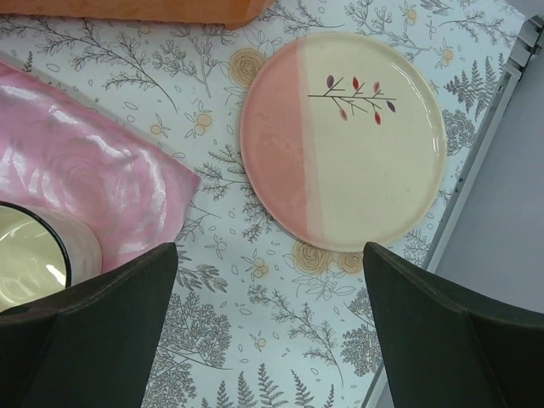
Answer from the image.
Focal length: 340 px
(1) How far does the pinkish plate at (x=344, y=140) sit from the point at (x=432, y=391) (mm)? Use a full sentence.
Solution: A straight line from the point at (x=432, y=391) to the pinkish plate at (x=344, y=140) would be 265 mm long.
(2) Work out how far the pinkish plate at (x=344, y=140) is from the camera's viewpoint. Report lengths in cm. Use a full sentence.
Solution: The pinkish plate at (x=344, y=140) appears at a camera distance of 32.3 cm.
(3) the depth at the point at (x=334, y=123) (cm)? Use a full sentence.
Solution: The camera is separated from the point at (x=334, y=123) by 32.0 cm.
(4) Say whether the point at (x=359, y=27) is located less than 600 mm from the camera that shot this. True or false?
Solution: true
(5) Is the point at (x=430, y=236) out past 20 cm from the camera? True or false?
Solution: true
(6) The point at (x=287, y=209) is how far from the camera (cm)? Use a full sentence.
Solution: From the viewpoint of this photo, the point at (x=287, y=209) is 30.1 cm away.
